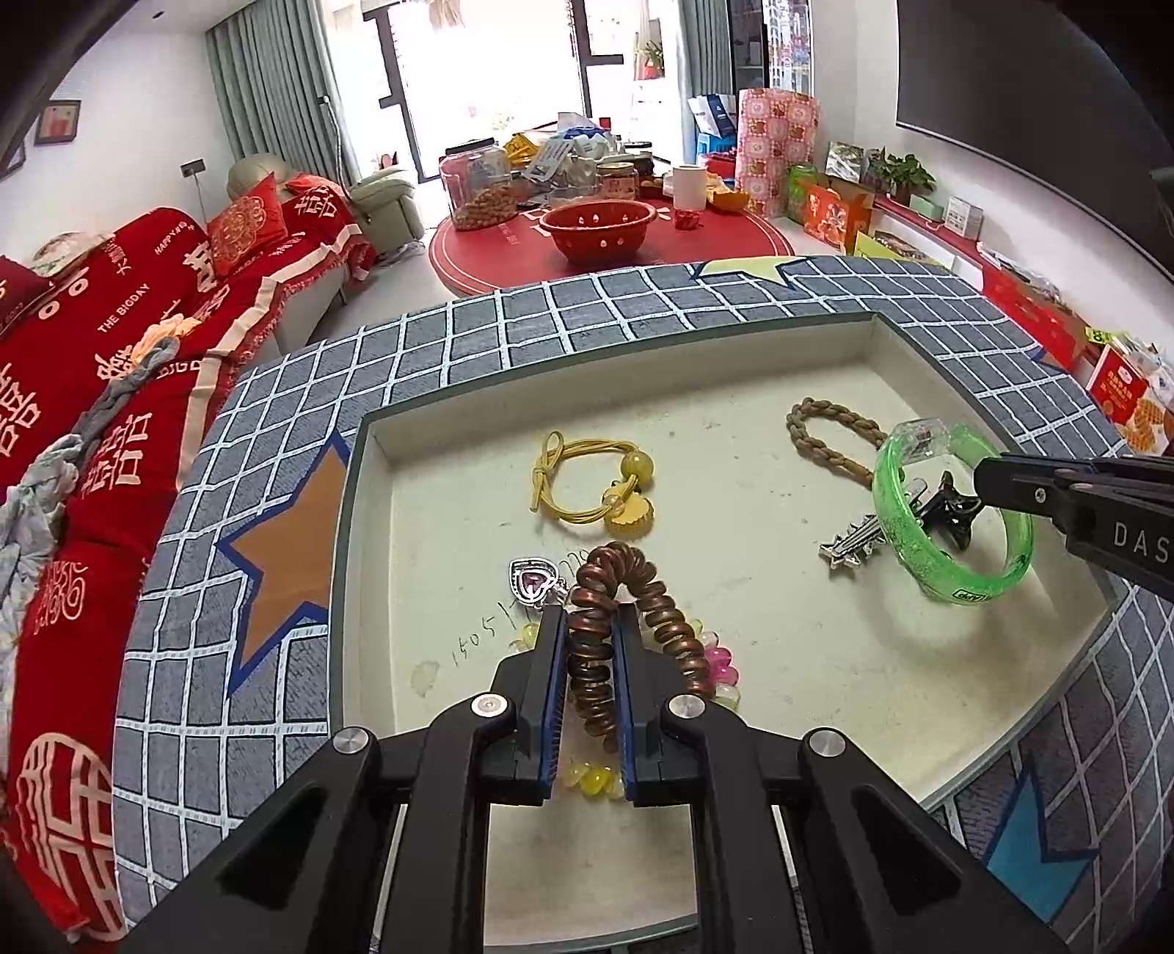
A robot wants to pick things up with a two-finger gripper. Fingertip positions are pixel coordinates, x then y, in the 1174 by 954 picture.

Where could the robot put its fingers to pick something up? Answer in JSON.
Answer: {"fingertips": [[490, 613], [594, 567]]}

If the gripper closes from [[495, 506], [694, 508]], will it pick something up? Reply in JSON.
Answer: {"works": true}

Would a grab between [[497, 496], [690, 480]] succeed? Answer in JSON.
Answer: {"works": true}

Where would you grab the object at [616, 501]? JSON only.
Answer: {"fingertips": [[506, 498], [676, 468]]}

